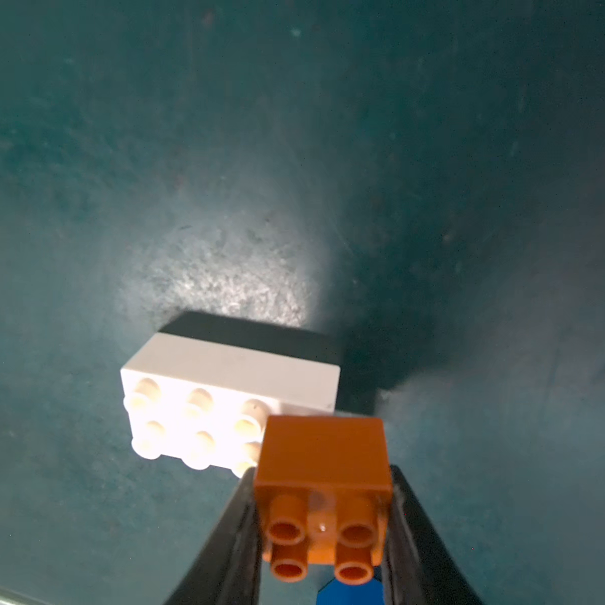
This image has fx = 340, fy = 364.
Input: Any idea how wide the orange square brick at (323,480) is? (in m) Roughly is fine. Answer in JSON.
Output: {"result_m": 0.03}
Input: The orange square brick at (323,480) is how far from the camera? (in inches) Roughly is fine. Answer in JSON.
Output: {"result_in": 3}
